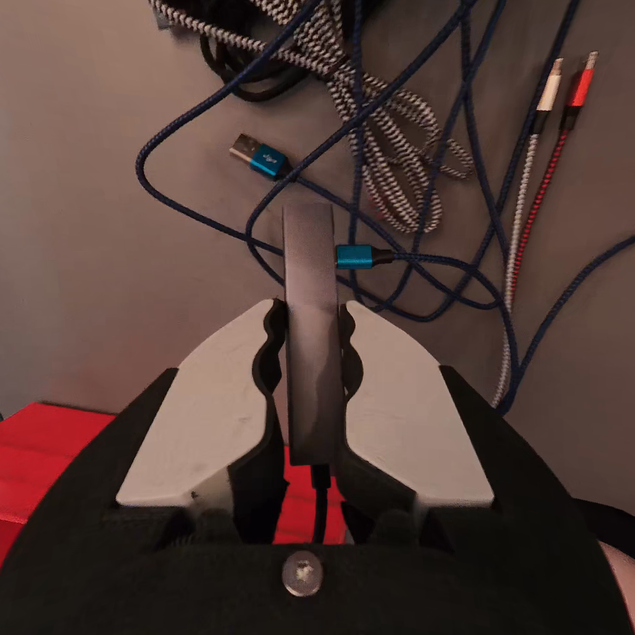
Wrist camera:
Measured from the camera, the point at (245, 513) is 73 mm away.
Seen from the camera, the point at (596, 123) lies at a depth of 166 mm.
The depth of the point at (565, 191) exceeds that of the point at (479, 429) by 104 mm.
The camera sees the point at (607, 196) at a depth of 178 mm.
